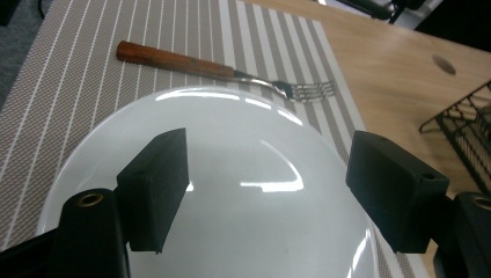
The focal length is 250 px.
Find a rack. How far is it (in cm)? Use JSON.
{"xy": [462, 121], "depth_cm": 33.3}
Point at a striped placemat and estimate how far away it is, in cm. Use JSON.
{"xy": [75, 83], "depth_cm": 18.5}
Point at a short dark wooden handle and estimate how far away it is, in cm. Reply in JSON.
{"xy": [138, 55], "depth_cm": 20.5}
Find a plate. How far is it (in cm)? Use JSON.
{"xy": [271, 220], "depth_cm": 17.5}
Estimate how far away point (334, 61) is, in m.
0.31
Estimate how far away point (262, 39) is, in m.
0.29
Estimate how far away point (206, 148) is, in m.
0.19
